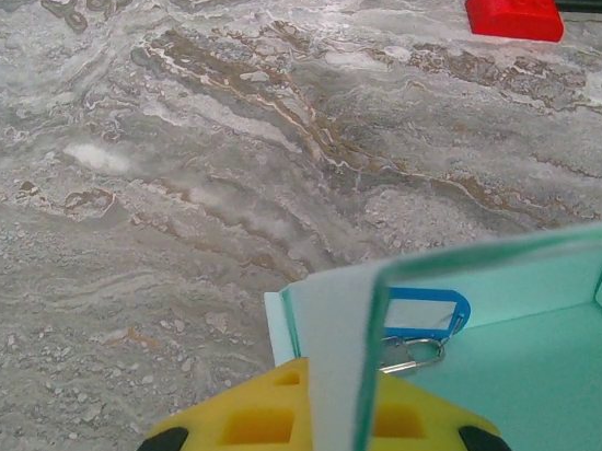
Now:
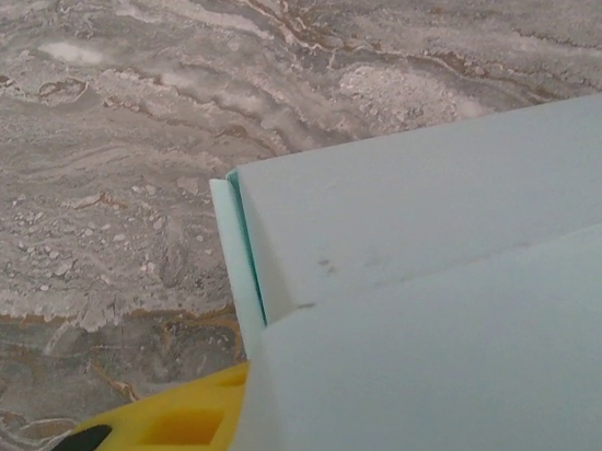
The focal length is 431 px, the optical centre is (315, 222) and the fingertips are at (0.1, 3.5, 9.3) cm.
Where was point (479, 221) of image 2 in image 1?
out of view
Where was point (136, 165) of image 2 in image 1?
[164, 296]
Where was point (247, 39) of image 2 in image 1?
[275, 152]
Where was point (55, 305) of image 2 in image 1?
out of view
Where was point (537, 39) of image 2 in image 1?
[553, 166]
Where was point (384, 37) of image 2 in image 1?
[409, 156]
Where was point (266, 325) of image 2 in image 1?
out of view
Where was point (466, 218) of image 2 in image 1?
out of view
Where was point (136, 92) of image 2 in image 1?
[163, 209]
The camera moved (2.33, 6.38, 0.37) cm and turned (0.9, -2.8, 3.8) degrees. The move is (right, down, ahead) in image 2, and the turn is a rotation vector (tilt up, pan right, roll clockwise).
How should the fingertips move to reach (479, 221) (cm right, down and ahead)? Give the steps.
In image 1: out of view, so can't triangulate
Estimated depth ≈ 8.8 cm
Right of the camera = (x − centre x) × depth / focal length = (479 − 315) × 8.8 / 431 = 3.3 cm
Down from the camera = (y − centre y) × depth / focal length = (221 − 222) × 8.8 / 431 = 0.0 cm
From the fingertips = (right, down, depth) − fingertips = (3.3, 0.0, 8.8) − (0.1, 3.5, 9.3) = (3.2, -3.5, -0.5) cm
Between the fingers? no
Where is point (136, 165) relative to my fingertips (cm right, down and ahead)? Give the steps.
In image 1: (164, 296)
Lens distortion: small
With the camera's turn undone = (164, 296) rotated by (-0.9, 2.8, -3.8) degrees = (192, 311)
Parallax in y = 311 − 165 = 146 px
Pixels from centre = 311 − 222 = 89 px
Depth = (focal length × move down − pixels from centre × move ahead) / parallax = (431 × 6.38 − 89 × 0.37) / 146 = (2749.78 − 32.93) / 146 = 2716.85 / 146 = 18.6 cm
Right of the camera = (x − centre x) × depth / focal length = (136 − 315) × 18.6 / 431 = -7.7 cm
Down from the camera = (y − centre y) × depth / focal length = (165 − 222) × 18.6 / 431 = -2.5 cm
From the fingertips = (right, down, depth) − fingertips = (-7.7, -2.5, 18.6) − (0.1, 3.5, 9.3) = (-7.8, -6.0, 9.3) cm
Between the fingers? no
